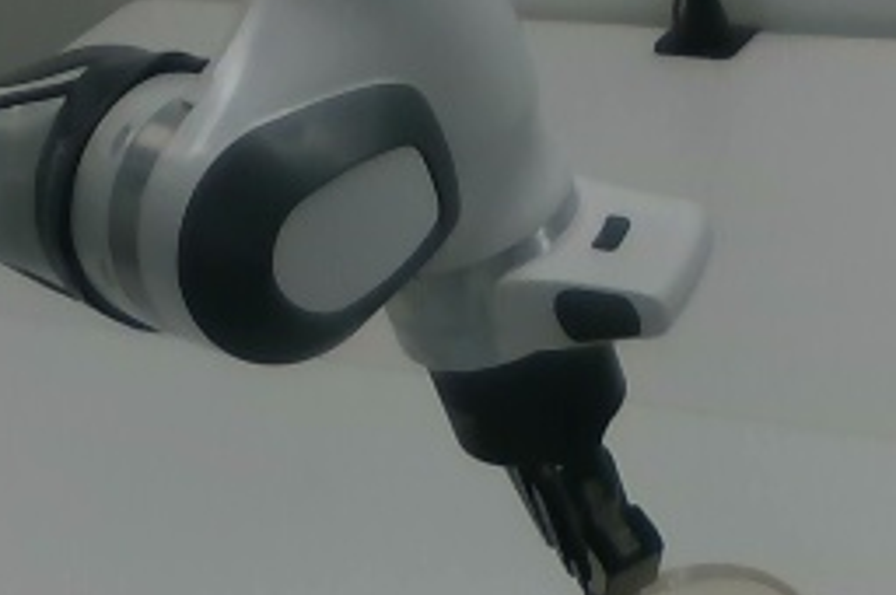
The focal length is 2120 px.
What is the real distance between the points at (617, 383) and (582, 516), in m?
0.056
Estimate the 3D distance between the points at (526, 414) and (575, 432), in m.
0.023
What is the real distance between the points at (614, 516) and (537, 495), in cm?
3.7
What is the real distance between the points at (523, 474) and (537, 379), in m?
0.081
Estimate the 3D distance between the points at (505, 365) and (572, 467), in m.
0.052
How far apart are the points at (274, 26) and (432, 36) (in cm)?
5.6
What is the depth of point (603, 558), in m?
0.854
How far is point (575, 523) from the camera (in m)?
0.878
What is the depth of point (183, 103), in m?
0.740
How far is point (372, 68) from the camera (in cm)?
73.7
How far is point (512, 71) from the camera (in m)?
0.771
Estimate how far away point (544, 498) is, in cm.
88.1
